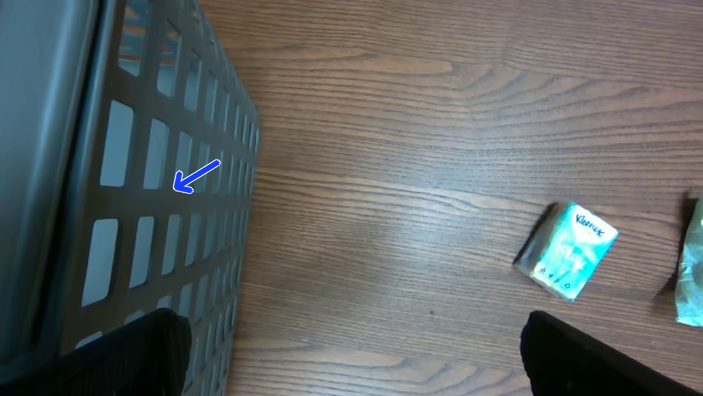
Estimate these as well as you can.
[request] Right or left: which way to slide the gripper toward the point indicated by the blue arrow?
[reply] With the gripper as reference, the point indicated by the blue arrow sits to the left.
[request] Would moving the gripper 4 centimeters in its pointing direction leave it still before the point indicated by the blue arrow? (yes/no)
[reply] Yes.
